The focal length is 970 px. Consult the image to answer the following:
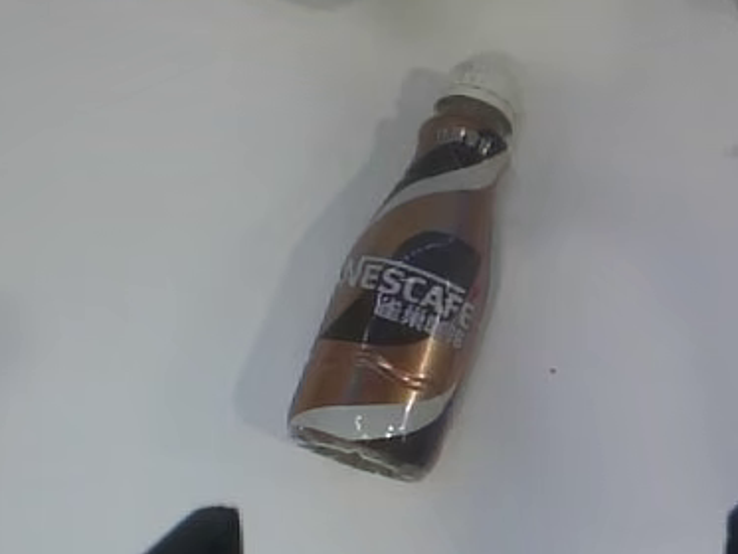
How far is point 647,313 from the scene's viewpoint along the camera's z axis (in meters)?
0.411

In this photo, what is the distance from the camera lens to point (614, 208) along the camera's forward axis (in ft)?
1.381

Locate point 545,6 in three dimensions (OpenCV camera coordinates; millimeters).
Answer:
(80, -122, 441)

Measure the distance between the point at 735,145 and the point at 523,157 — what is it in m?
0.098

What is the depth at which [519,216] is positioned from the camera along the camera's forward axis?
1.373 ft

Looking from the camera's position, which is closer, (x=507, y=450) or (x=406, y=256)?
(x=406, y=256)

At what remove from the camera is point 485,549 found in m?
0.387

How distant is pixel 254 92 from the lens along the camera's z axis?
1.396ft

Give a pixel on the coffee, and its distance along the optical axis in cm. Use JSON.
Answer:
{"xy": [408, 313], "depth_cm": 34.7}

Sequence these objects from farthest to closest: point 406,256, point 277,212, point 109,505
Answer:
point 277,212 → point 109,505 → point 406,256

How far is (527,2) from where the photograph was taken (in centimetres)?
44.1

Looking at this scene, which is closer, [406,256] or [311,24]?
[406,256]

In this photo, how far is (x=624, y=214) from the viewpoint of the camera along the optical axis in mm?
420

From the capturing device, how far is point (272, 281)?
1.337 feet

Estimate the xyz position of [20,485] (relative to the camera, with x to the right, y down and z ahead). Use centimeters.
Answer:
(-13.2, 8.0, 38.6)

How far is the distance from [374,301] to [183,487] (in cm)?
11.2

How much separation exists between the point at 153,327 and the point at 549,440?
167 mm

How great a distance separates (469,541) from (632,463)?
0.248 ft
